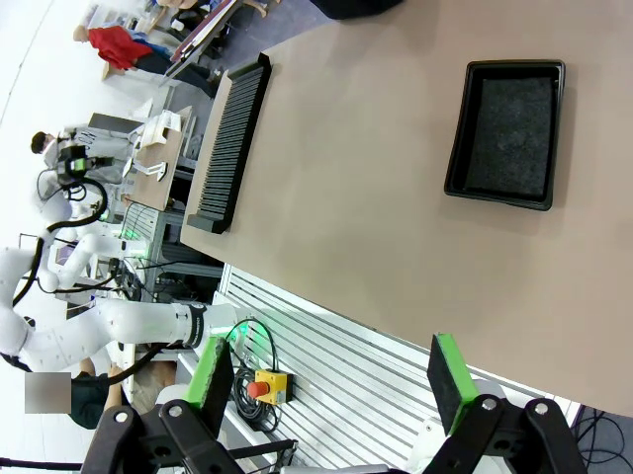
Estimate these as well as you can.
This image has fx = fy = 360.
Operator: distance from the black ribbed rack at [229, 139] to the black tray at [508, 131]? Round it.
Robot: It comes to 71 centimeters.
Operator: What's the distance to the black tray at [508, 131] from the camera position? Round it.
Robot: 38 centimeters, roughly.
Operator: What is the distance between the camera and point [119, 111]? Round it.
Robot: Roughly 384 centimeters.
Operator: Between point [397, 114] and the black ribbed rack at [229, 139], which is at greater depth?
Robot: The black ribbed rack at [229, 139] is the farther one.
Operator: If you measured straight from point [148, 108] to point [381, 210] with a ruler, what would you get? Round it.
Robot: 354 centimeters or so.
Operator: How much is the distance from point [45, 221] to point [20, 175]? Round it.
Robot: That's roughly 381 centimeters.
Operator: Report the depth value at point [381, 210]. Round it.
Robot: Approximately 53 centimeters.
Operator: Let me know how far beyond point [45, 221] point [148, 108] sits along the viewing direction. Round it.
Robot: Looks like 246 centimeters.
